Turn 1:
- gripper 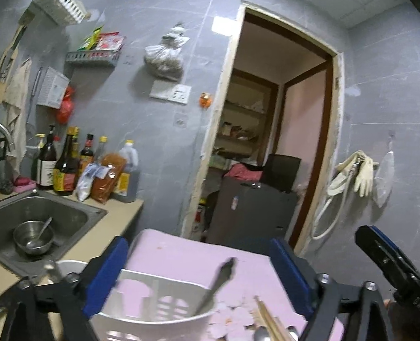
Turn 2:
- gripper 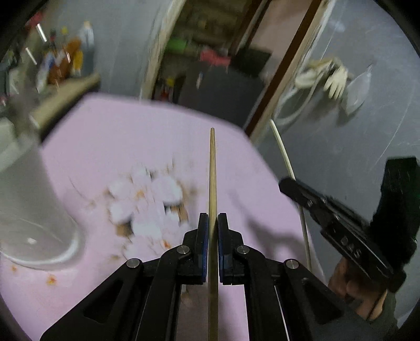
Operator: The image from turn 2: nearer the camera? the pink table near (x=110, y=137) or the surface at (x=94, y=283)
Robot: The surface at (x=94, y=283)
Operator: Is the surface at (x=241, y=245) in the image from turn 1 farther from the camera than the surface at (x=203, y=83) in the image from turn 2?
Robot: Yes
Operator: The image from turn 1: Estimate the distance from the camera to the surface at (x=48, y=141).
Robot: Approximately 21 in
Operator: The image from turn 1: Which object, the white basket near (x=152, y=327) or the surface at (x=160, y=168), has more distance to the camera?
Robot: The surface at (x=160, y=168)
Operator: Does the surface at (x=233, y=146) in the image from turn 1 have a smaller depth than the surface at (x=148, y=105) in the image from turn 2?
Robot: No
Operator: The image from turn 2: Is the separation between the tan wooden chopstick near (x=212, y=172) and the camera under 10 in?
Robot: Yes
